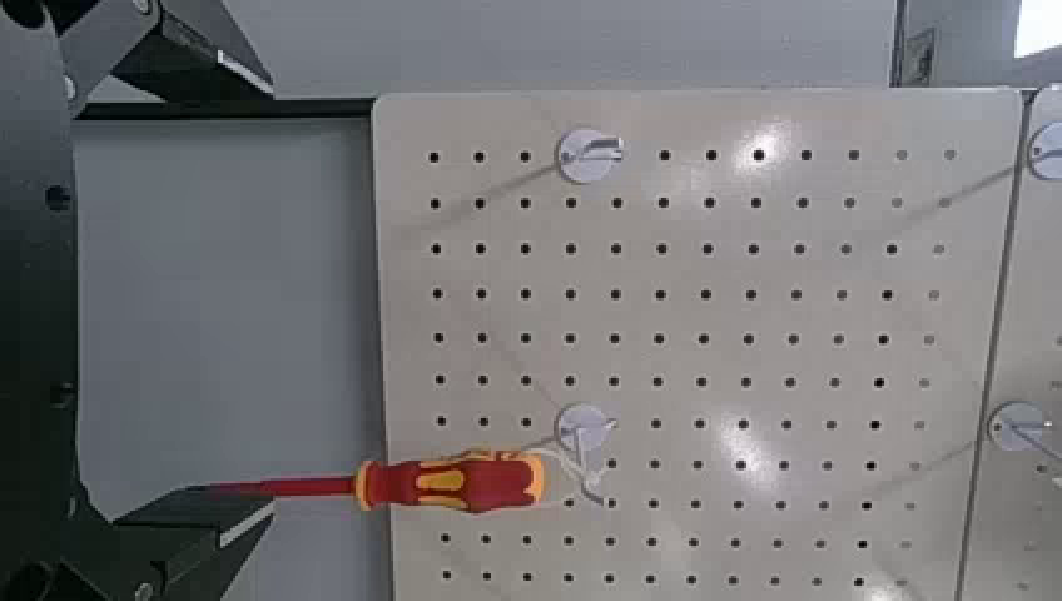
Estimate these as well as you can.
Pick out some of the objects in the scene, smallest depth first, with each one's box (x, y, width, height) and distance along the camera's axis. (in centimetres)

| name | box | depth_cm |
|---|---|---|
| white hook | [556, 128, 68, 57] | 33.8 |
| white pegboard | [373, 90, 649, 511] | 34.7 |
| white hook | [989, 401, 73, 62] | 35.3 |
| white hook | [554, 403, 65, 103] | 36.3 |
| white pegboard | [964, 88, 98, 513] | 36.6 |

